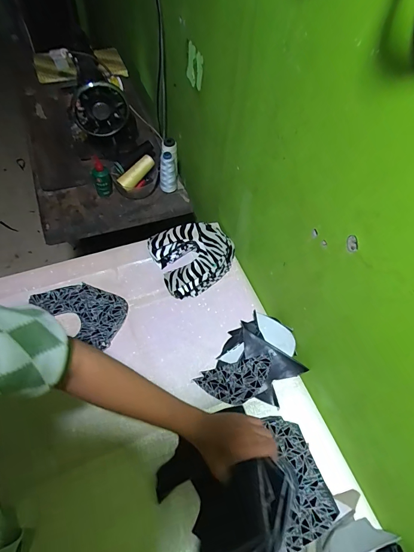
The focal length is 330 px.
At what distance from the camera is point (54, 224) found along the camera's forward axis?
87.8 centimetres

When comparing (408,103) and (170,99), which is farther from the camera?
(170,99)

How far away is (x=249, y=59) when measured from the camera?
0.579m

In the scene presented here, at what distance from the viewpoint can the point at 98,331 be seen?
0.684 meters

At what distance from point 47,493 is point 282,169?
65.4 centimetres

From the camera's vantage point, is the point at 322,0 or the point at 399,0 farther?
the point at 322,0

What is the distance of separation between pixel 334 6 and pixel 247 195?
35.5cm

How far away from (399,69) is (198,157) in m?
0.873

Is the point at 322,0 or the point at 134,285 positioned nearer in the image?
the point at 322,0

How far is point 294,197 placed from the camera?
54.1 cm

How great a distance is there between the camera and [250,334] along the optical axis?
2.239ft

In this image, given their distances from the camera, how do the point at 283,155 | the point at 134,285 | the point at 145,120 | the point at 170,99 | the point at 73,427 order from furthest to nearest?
the point at 170,99
the point at 145,120
the point at 134,285
the point at 73,427
the point at 283,155

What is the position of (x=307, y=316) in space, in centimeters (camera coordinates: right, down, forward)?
(18.2, 7.4, 60.9)

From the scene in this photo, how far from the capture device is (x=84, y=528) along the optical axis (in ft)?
1.748

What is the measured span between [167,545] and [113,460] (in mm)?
153

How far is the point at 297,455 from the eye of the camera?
0.582 m

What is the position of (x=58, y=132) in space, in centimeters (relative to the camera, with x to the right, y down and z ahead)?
(-46.4, -45.1, 104.7)

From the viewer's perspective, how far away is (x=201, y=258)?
0.745 meters

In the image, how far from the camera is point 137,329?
0.730 metres

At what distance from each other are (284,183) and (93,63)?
0.842 m

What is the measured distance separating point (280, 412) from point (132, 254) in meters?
0.476

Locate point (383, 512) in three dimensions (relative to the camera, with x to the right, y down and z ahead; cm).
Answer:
(28.3, 37.9, 53.6)

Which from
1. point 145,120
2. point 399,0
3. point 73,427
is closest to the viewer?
point 399,0
